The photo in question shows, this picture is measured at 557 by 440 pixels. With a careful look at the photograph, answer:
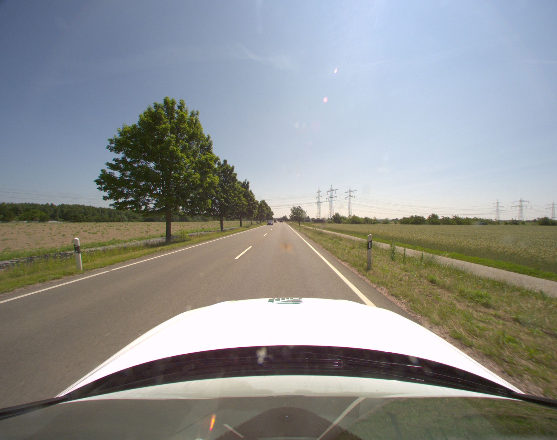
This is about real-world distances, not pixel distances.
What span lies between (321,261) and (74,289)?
6.85 meters

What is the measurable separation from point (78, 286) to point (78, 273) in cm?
184

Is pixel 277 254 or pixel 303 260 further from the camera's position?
pixel 277 254

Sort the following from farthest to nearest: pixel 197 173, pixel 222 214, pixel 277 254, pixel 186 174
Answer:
pixel 222 214
pixel 197 173
pixel 186 174
pixel 277 254

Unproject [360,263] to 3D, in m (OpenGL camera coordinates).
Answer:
(2.62, -1.48, -7.00)

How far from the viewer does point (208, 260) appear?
8.00 metres

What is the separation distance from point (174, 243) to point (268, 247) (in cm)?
739

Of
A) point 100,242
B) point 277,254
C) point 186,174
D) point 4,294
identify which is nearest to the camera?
point 4,294

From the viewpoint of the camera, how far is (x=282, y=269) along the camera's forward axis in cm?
655

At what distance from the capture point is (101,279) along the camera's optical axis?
5.63m

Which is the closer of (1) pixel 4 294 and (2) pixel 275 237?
(1) pixel 4 294

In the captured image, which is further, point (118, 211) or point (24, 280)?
point (118, 211)

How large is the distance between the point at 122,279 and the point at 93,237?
3020 cm

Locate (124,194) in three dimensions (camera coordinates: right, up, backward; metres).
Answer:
(-10.56, 1.58, -13.89)

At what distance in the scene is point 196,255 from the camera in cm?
942

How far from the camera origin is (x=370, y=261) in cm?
772

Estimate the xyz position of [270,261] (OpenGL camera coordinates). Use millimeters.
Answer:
(-437, -1569, -7745)

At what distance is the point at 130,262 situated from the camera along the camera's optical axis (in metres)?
7.80

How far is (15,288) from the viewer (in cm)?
492

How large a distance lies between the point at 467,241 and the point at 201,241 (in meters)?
19.5

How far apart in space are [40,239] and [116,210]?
18.0 metres

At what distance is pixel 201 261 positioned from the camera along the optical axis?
25.8 feet

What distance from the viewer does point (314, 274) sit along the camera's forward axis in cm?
586
